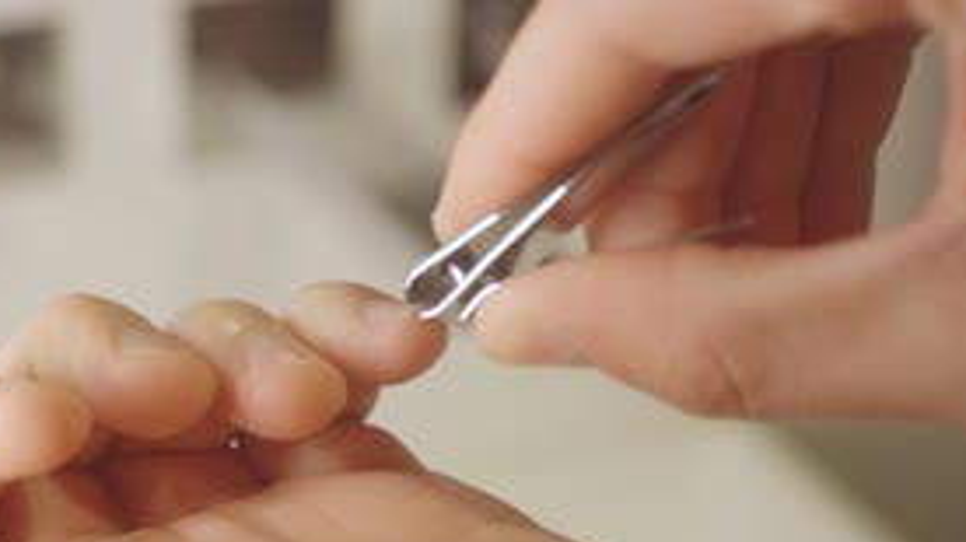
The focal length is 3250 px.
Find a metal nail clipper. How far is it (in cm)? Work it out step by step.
Pixel: (551, 215)
Edges: (418, 305), (722, 82)
Size in the image = sqrt((722 - 418)^2 + (305 - 82)^2) = 377 px
True size ≈ 4.8 cm
Distance from the camera = focal length * true size / size in the image = 3250 * 4.8 / 377 = 41.4 cm
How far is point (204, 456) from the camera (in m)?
0.417
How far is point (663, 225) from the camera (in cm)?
42.0
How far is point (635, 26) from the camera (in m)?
0.385
